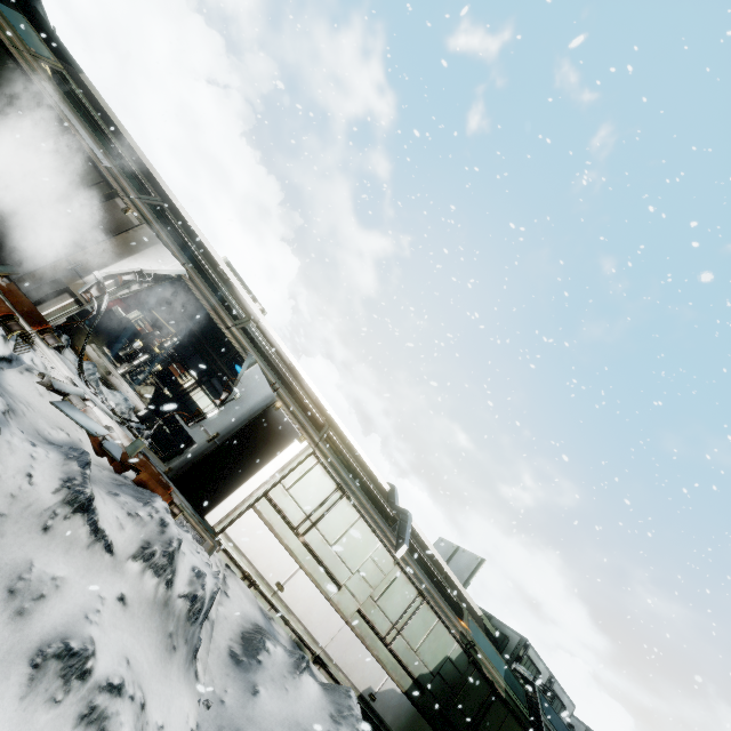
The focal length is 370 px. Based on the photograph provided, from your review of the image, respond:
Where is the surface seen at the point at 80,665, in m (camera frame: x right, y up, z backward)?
(-2.34, -2.46, -3.00)

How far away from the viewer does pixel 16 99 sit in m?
7.27

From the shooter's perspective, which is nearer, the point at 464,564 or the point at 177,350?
the point at 177,350

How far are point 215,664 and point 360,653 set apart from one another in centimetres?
481

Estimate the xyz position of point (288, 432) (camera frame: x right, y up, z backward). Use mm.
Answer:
(-1847, -1601, -8758)

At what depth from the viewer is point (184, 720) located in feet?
13.1

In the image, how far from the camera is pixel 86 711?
9.51 feet

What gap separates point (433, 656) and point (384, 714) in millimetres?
1693

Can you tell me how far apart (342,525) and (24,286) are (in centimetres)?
813

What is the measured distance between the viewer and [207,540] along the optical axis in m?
7.04

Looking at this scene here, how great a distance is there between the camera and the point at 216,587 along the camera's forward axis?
501cm

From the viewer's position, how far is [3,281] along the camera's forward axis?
6.39 meters

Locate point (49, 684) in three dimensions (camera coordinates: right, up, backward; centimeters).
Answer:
(-245, -247, -283)

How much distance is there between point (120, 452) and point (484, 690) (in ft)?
36.2

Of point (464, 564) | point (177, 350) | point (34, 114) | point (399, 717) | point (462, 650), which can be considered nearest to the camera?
point (34, 114)

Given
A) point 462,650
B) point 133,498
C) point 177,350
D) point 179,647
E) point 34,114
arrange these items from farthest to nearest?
point 177,350
point 462,650
point 34,114
point 133,498
point 179,647

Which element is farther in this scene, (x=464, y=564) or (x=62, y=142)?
(x=464, y=564)

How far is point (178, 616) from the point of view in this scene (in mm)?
4453

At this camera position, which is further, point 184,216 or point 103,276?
point 184,216

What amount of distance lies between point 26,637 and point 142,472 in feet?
10.9

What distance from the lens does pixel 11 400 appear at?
14.8ft

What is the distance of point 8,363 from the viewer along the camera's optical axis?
534 centimetres

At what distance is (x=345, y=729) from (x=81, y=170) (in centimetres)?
1137
